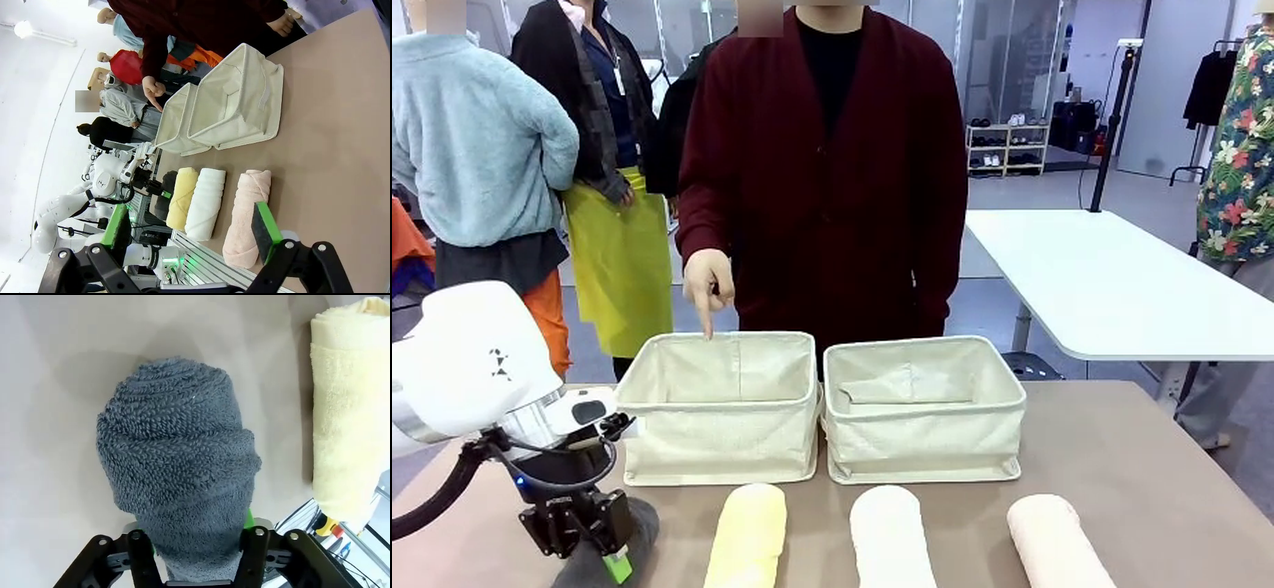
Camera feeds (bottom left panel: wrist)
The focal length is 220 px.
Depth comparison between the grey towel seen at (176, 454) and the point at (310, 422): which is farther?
The more distant is the point at (310, 422).
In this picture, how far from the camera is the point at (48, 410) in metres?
The depth is 0.111 m.
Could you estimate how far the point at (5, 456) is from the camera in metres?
About 0.109 m from the camera.
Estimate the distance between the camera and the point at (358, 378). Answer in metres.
It's about 0.121 m away.
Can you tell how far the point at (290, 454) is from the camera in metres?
0.206 m, roughly.
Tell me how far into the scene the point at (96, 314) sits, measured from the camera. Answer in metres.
About 0.099 m from the camera.
